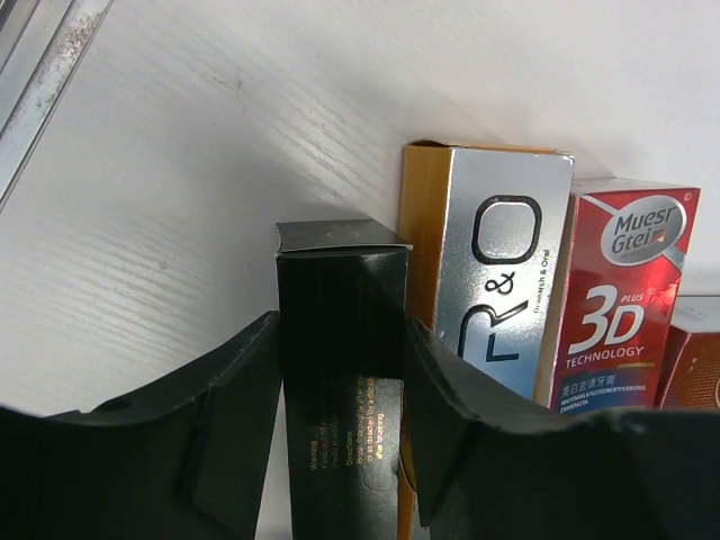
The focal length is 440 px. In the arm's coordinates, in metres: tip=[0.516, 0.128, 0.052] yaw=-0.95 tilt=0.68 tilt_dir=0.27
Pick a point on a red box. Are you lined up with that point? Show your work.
Red box: at (628, 227)
Going straight down, the gripper lands at: (342, 325)
Gap right in the picture: about 0.106 m
Gap up in the picture: about 0.031 m
Picture right, in the arm's axes = (cos(yaw), sin(yaw)) = (cos(-0.95), sin(-0.95)) = (0.582, -0.813)
Picture up, in the arm's axes = (-sin(yaw), cos(yaw)) = (0.813, 0.582)
Move = gap right * picture right + gap up * picture up = 0.106 * (0.582, -0.813) + 0.031 * (0.813, 0.582) = (0.087, -0.068) m
Goal = tip + move = (0.516, 0.128) + (0.087, -0.068) = (0.603, 0.060) m
Length of the move = sqrt(0.087^2 + (-0.068)^2) = 0.110 m
Lined up (within 0.02 m)? 0.110 >= 0.02, so no
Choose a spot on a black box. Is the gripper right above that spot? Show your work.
Black box: at (341, 269)
Going straight down, the gripper lands at: (342, 325)
Gap right in the picture: about -0.004 m
Gap up in the picture: about 0.024 m
Picture right, in the arm's axes = (cos(yaw), sin(yaw)) = (cos(-0.95), sin(-0.95)) = (0.582, -0.813)
Picture up, in the arm's axes = (-sin(yaw), cos(yaw)) = (0.813, 0.582)
Move = gap right * picture right + gap up * picture up = -0.004 * (0.582, -0.813) + 0.024 * (0.813, 0.582) = (0.017, 0.017) m
Goal = tip + move = (0.516, 0.128) + (0.017, 0.017) = (0.533, 0.145) m
Length of the move = sqrt(0.017^2 + 0.017^2) = 0.024 m
Lined up (within 0.02 m)? 0.024 >= 0.02, so no
